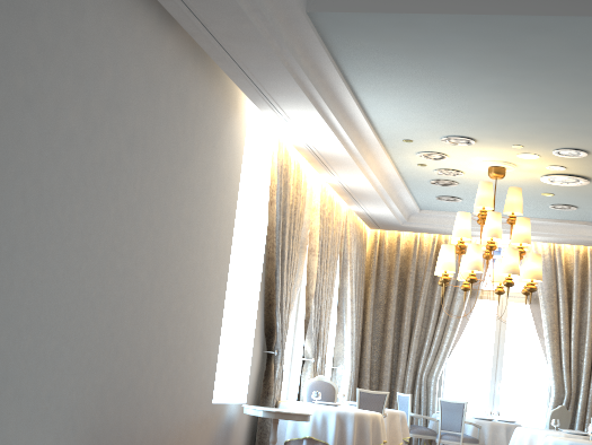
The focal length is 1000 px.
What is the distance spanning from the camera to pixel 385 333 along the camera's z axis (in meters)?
18.5

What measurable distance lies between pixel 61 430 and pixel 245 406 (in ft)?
14.5

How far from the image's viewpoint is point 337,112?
11477 mm

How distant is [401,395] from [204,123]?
27.0 feet

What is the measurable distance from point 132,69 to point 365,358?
11153 mm

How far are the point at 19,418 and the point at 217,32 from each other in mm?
3782

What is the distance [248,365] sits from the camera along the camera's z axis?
1246 centimetres

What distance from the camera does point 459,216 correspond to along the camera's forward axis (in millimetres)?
13374

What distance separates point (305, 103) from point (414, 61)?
1.44m

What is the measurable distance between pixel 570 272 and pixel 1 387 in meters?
13.5

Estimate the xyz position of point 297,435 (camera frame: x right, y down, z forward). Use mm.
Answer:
(12, 2664, 12492)

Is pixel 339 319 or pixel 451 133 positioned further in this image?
pixel 339 319

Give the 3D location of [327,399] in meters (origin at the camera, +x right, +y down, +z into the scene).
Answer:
(0.45, 2.52, 14.26)

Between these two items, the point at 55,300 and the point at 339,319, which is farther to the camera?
the point at 339,319

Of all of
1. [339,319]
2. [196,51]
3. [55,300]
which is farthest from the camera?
[339,319]

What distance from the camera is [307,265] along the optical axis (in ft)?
49.2

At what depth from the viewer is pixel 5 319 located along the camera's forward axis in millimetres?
6565

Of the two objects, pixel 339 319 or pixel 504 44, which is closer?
pixel 504 44

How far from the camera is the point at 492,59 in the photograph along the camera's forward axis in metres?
9.50

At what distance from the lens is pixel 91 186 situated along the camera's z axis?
770cm

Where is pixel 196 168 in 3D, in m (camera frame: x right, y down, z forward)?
(-1.00, -0.54, 10.00)

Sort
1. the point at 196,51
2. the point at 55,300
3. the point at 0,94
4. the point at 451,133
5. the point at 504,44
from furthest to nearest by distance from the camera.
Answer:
the point at 451,133, the point at 196,51, the point at 504,44, the point at 55,300, the point at 0,94

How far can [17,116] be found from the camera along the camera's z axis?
6538mm
